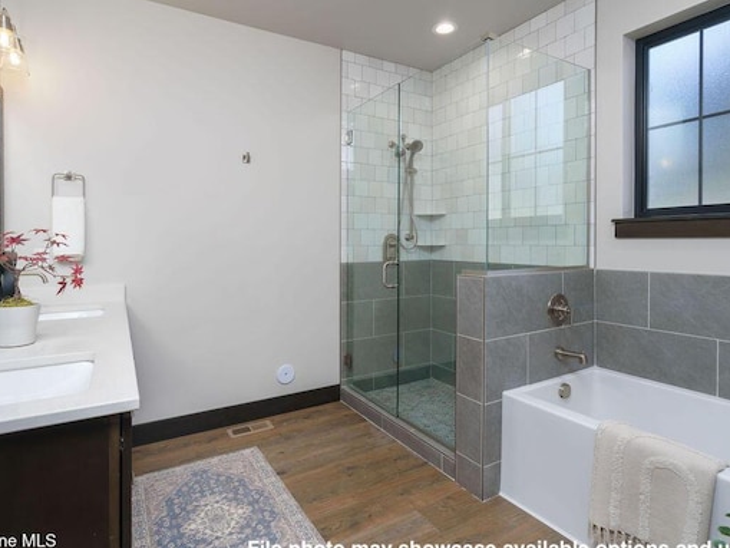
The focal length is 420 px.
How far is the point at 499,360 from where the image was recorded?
2.01 m

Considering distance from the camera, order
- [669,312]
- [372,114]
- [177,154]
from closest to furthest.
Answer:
[669,312] < [177,154] < [372,114]

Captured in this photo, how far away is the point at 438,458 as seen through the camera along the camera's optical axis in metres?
2.25

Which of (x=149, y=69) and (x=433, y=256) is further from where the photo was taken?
(x=433, y=256)

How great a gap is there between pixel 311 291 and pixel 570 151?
1909 millimetres

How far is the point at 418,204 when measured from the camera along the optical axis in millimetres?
2994

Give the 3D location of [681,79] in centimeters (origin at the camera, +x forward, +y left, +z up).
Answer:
(210, -162, 100)

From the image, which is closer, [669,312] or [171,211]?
[669,312]

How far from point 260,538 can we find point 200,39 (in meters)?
2.74

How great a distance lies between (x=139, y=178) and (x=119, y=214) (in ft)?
0.79

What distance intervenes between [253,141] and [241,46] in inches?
24.2

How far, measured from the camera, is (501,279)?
1.99m

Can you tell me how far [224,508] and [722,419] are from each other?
2280mm

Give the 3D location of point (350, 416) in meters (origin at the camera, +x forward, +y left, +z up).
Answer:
(2.92, 0.10, -0.99)

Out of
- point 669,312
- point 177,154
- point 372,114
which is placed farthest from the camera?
point 372,114

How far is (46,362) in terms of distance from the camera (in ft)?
4.05

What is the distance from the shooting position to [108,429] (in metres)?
0.91

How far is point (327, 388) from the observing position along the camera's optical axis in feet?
10.3

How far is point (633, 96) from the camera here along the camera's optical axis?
224 cm

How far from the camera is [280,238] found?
2.89 metres

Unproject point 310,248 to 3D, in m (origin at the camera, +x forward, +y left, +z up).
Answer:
(3.02, 0.40, 0.19)

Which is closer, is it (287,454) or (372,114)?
(287,454)

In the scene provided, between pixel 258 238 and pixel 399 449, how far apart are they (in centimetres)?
161
